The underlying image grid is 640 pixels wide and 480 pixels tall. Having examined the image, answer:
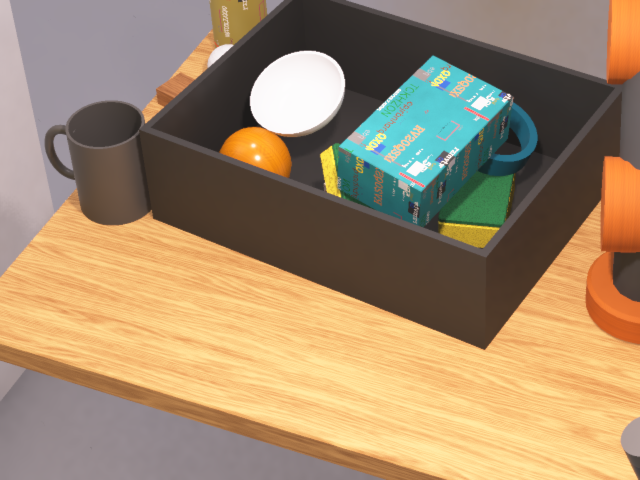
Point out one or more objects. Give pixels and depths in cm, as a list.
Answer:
- bowl (298,94): 181.3 cm
- box (424,142): 163.1 cm

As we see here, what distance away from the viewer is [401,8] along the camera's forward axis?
320.5 centimetres

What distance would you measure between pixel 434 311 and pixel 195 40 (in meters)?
1.642

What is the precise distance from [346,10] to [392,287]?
38.0cm

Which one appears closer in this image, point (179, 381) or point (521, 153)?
point (179, 381)

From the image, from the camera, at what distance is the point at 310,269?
1.689 meters

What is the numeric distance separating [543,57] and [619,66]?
154.4 centimetres

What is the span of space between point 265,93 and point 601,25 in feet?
4.789

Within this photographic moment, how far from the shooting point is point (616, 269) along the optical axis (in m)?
1.604

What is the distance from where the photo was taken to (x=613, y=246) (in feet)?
5.077

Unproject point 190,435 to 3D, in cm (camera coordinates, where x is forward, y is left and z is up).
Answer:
(241.3, 18.6, -28.1)

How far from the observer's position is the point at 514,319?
64.68 inches

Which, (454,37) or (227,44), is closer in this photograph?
(454,37)

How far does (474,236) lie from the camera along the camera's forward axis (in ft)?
5.606

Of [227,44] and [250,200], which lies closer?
[250,200]

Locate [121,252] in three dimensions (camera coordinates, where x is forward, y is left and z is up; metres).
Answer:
(1.750, 0.207, -0.013)

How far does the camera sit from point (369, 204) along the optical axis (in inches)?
65.22

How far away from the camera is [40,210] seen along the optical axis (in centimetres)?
246.0
